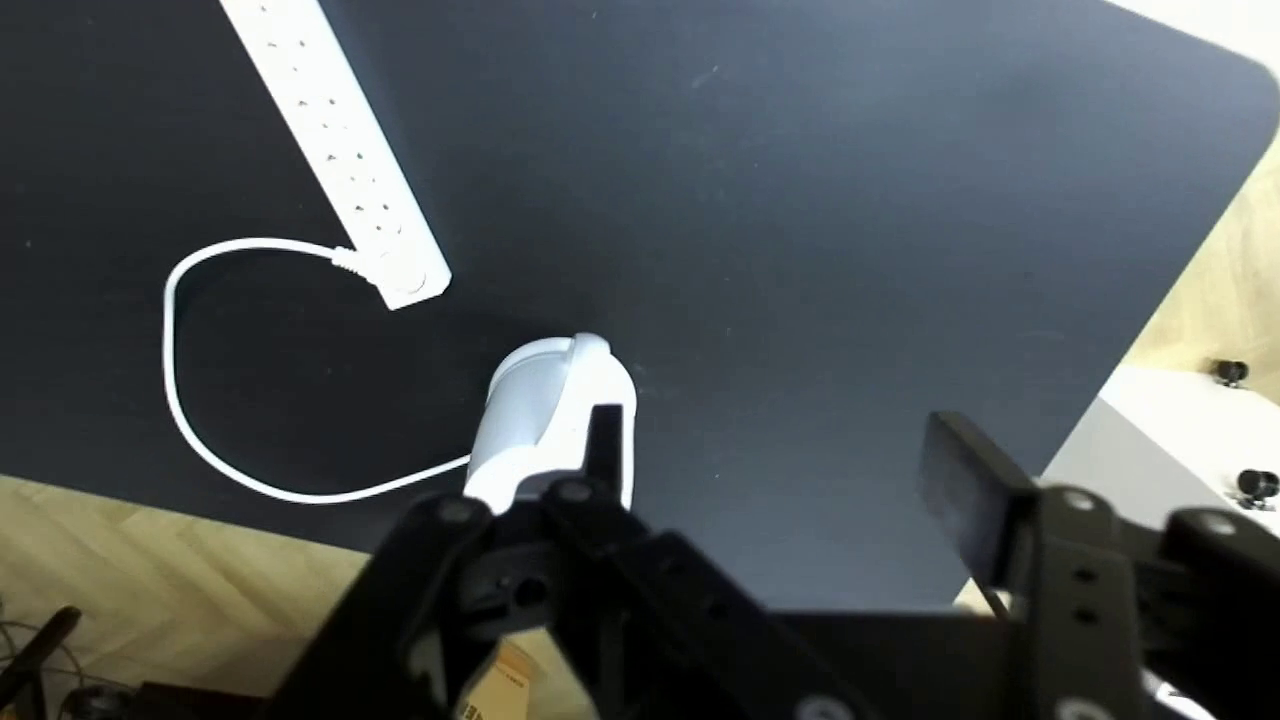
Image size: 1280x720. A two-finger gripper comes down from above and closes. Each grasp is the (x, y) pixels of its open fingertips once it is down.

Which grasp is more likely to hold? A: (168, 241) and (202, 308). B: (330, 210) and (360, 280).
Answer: B

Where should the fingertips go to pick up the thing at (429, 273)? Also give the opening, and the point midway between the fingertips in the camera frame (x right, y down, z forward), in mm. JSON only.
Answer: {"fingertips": [[290, 214], [308, 257]], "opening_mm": 36, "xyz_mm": [-277, -103, 591]}

